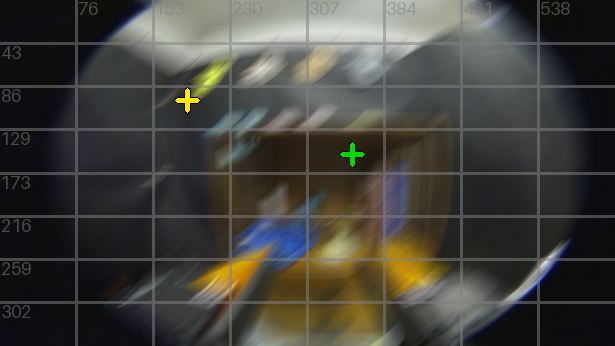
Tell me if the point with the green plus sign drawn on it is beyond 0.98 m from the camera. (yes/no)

no

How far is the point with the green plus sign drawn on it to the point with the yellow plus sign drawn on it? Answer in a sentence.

Going straight from the point with the green plus sign drawn on it to the point with the yellow plus sign drawn on it covers 1.328 m.

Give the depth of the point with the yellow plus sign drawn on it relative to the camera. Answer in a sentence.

The z-distance from the camera to the point with the yellow plus sign drawn on it is 1.102 m.

